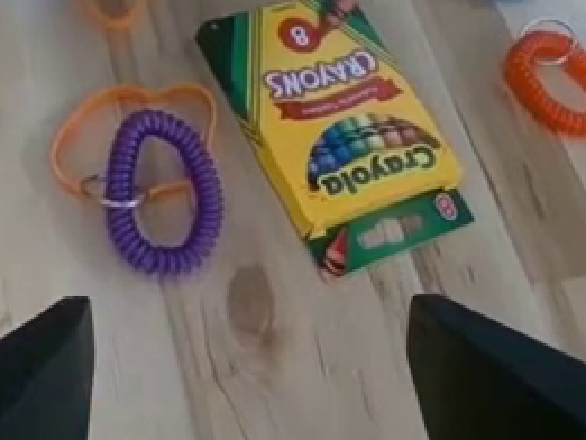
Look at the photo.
Which of the two, the yellow-and-green crayon box near (340, 126) or the purple coil near (165, 261), is physically smaller?
A: the yellow-and-green crayon box
B: the purple coil
-> B
With the purple coil near (165, 261) as the goal, is the required motion of the yellow-and-green crayon box near (340, 126) to the left or to the right in the image?
A: right
B: left
-> B
In the picture, is the yellow-and-green crayon box near (340, 126) further left or further right than the orange coil near (544, 48)?
A: right
B: left
-> B
To get the yellow-and-green crayon box near (340, 126) to the orange coil near (544, 48), which way does it have to go in the frame: down or up?
A: up
B: down
-> A
In this photo, which way must the purple coil near (165, 261) travel vertically to reach the yellow-and-green crayon box near (340, 126): up or down?
A: down
B: up
-> B
